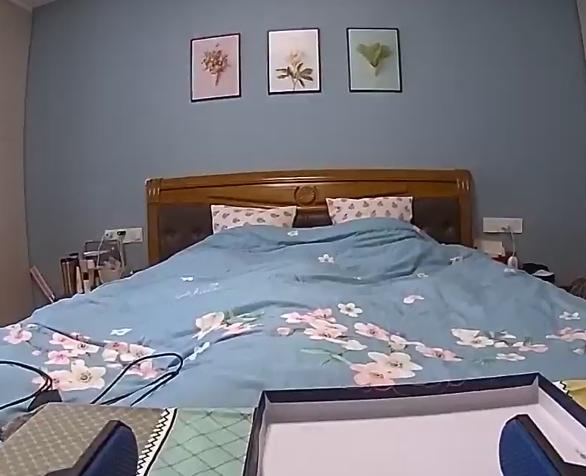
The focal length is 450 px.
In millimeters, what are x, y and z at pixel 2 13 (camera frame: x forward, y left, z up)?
(2222, 1876, 1515)

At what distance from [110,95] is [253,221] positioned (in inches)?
49.90

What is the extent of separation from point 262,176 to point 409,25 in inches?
49.29

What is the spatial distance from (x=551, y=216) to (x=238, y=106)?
6.450 ft

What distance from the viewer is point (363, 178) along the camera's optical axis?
2421 millimetres

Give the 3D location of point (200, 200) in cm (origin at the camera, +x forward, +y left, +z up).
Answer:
(246.2, 50.9, 21.4)

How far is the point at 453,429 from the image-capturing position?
383 millimetres

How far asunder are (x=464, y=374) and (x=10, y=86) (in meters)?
3.03

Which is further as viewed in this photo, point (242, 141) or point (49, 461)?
point (242, 141)

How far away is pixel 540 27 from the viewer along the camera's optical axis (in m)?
2.33

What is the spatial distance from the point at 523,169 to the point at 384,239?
3.579ft

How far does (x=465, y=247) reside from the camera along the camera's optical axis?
2133mm

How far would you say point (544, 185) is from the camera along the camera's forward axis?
7.934ft

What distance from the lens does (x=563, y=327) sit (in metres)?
0.96

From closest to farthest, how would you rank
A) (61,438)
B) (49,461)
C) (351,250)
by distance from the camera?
(49,461), (61,438), (351,250)

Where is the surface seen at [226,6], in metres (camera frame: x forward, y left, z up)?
(2.477, 0.410, 1.410)

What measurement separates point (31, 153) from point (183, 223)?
125.9cm

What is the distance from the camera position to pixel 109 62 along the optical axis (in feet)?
8.38

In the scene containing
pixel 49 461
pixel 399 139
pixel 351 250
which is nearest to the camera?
pixel 49 461

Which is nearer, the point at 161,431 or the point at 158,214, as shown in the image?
the point at 161,431

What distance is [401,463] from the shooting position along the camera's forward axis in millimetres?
334

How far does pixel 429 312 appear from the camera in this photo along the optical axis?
115.9 cm

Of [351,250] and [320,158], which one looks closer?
[351,250]
